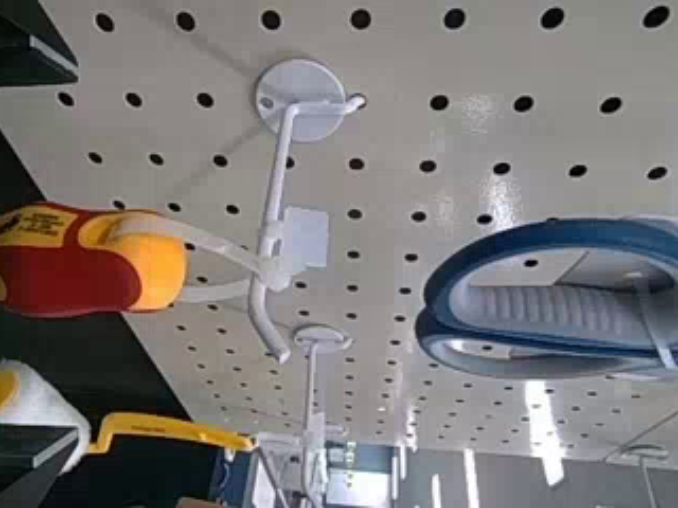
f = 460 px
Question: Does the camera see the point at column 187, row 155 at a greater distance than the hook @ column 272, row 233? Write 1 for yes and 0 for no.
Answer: 1

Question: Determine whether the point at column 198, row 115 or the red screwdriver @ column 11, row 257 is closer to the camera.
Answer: The red screwdriver @ column 11, row 257

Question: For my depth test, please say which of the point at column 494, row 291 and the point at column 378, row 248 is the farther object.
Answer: The point at column 378, row 248

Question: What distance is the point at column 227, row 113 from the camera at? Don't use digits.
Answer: One hundred seventy-five millimetres

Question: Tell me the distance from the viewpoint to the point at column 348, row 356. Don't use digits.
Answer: Three hundred twenty millimetres

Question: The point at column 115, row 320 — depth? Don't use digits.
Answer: Three hundred forty-four millimetres

